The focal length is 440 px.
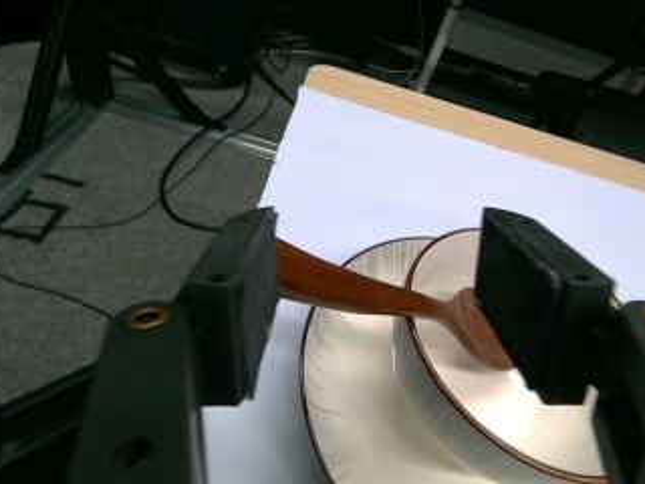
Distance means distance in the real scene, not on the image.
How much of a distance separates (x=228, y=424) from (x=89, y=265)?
93.0 cm

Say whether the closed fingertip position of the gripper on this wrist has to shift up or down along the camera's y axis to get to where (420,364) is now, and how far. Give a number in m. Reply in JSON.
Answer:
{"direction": "down", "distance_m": 0.042}

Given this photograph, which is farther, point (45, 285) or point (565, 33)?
point (565, 33)

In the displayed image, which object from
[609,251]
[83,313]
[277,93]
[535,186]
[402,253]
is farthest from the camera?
[277,93]

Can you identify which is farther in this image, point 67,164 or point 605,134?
point 67,164

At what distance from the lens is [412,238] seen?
257 mm

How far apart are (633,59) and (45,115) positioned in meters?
1.404

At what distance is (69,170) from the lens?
45.94 inches

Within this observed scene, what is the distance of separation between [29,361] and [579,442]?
3.065ft

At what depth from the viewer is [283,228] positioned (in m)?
0.283

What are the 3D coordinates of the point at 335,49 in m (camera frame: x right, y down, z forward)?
(0.058, -0.825, 1.871)

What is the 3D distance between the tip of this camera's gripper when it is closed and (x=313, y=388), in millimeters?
105

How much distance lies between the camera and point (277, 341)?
0.748 ft

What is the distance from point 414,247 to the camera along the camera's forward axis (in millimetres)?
256

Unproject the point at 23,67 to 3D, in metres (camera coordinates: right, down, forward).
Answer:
(-0.904, -0.528, 1.372)

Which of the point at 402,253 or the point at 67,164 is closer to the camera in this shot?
the point at 402,253

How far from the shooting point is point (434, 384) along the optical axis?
5.97 inches

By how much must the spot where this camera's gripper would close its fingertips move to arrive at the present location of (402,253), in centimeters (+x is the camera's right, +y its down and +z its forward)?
(3.0, 0.4, 14.1)

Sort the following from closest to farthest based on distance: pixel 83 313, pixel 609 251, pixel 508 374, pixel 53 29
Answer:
pixel 508 374
pixel 609 251
pixel 83 313
pixel 53 29

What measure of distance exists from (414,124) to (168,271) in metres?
0.786

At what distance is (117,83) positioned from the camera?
1.449m

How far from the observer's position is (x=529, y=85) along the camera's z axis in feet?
6.719

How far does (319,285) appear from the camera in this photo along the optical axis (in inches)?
4.88

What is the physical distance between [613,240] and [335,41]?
1.583 metres

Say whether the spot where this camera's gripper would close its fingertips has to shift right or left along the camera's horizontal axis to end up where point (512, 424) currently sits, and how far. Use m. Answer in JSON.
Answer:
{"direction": "right", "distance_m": 0.071}

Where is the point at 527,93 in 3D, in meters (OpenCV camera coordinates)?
(1.004, -0.727, 2.081)

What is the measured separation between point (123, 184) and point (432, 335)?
1141mm
